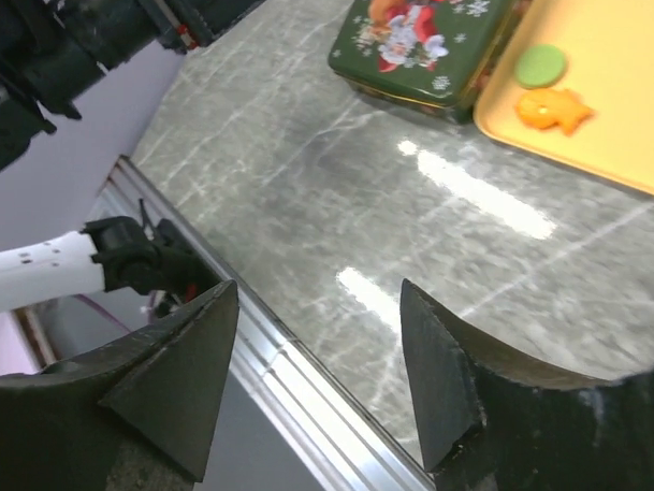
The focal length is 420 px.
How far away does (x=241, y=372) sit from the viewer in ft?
1.794

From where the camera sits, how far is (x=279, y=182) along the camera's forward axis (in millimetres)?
566

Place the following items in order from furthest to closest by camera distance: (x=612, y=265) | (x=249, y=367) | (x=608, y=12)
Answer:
(x=249, y=367)
(x=608, y=12)
(x=612, y=265)

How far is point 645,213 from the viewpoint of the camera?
351mm

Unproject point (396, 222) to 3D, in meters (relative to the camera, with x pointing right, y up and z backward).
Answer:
(0.077, 0.025, -0.468)

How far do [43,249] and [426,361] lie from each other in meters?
0.497

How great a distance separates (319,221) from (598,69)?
0.326 m

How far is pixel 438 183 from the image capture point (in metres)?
0.450

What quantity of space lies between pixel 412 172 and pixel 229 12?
0.795ft

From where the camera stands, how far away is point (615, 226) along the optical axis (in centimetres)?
36.0

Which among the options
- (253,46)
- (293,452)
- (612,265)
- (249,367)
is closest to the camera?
(612,265)

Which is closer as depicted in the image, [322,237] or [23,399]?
[23,399]

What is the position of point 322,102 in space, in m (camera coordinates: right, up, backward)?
(-0.006, 0.187, -0.548)

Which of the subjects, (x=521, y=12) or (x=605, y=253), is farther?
(x=521, y=12)

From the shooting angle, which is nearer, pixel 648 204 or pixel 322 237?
pixel 648 204

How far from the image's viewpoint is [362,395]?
45.8 centimetres

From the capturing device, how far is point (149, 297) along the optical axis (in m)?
0.641

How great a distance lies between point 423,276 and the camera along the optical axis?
17.43 inches

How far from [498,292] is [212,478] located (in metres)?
0.427

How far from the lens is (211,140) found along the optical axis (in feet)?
2.135

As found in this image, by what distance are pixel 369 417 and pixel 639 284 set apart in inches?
11.09

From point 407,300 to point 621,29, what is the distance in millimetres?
408

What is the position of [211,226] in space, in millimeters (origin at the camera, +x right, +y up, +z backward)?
(-170, 28, -621)
